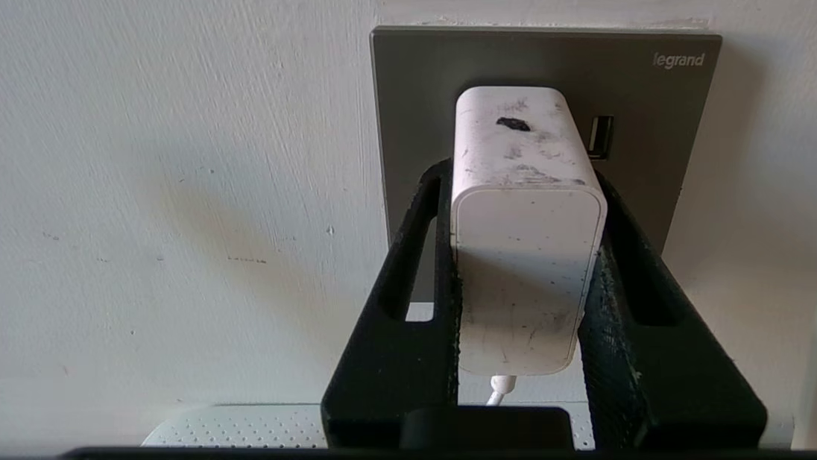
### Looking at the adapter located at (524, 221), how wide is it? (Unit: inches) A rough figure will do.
My estimate is 1 in.

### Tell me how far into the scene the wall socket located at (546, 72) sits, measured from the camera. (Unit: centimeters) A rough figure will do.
Depth: 13 cm.

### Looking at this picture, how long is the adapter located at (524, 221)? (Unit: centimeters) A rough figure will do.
It's about 7 cm long.

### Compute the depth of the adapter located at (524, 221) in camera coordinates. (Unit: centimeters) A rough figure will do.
Around 9 cm.

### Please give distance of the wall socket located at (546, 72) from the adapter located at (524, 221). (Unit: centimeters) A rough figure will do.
roughly 5 cm

